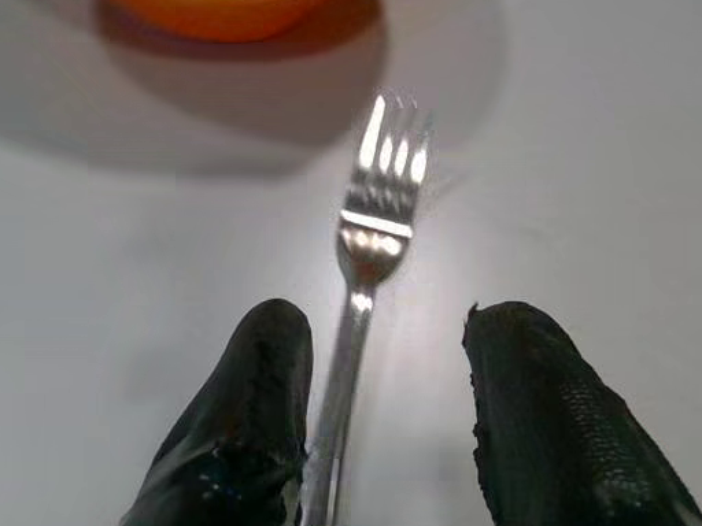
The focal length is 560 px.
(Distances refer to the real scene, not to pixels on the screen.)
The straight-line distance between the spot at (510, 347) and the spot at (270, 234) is 10.7 cm.
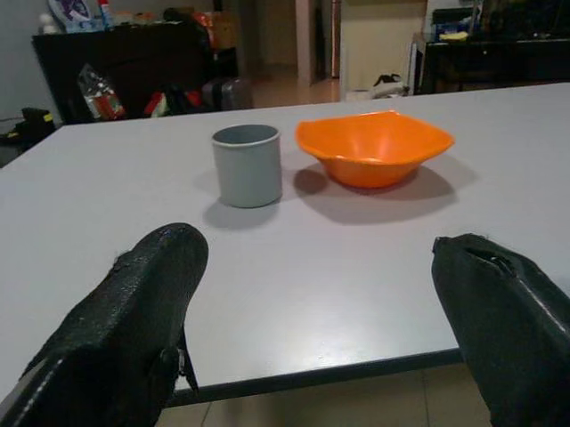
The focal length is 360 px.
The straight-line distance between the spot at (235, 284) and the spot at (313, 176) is 21.2 cm.
